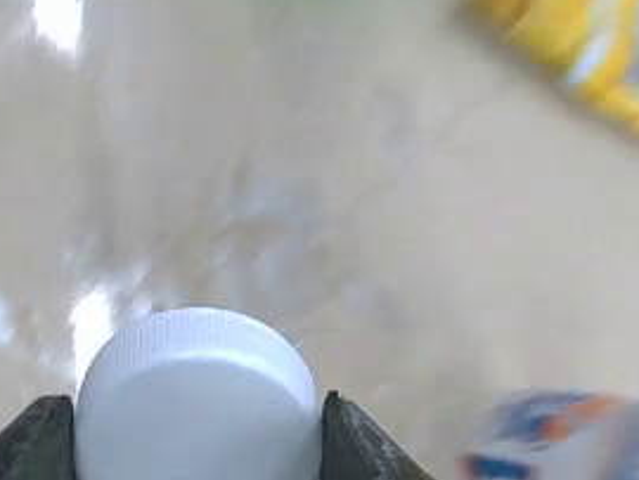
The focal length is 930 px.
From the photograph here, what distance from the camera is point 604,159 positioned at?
0.534 metres

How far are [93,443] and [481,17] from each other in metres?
0.407

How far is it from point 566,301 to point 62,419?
16.53 inches

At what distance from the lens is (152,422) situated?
132 millimetres

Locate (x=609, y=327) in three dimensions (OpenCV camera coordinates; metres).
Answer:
(0.155, 0.048, 0.523)

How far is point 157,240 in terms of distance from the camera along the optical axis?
431 millimetres

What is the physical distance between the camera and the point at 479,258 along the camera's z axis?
1.628ft

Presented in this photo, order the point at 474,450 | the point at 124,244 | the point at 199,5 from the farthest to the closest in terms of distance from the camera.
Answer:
the point at 199,5
the point at 124,244
the point at 474,450

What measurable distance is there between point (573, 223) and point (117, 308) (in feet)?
0.829

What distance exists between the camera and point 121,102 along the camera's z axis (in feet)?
1.420

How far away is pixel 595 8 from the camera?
20.38 inches

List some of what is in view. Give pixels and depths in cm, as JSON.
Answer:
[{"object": "white cap", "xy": [195, 429], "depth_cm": 13.4}, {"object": "small labelled bottle", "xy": [616, 459], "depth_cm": 33.0}]

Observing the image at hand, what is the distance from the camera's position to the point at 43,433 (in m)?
0.120

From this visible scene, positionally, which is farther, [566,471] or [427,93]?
[427,93]

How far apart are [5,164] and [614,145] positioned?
1.075 ft

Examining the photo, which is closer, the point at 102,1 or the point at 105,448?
the point at 105,448

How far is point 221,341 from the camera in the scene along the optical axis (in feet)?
0.438

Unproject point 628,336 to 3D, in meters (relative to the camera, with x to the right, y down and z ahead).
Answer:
(0.167, 0.054, 0.527)
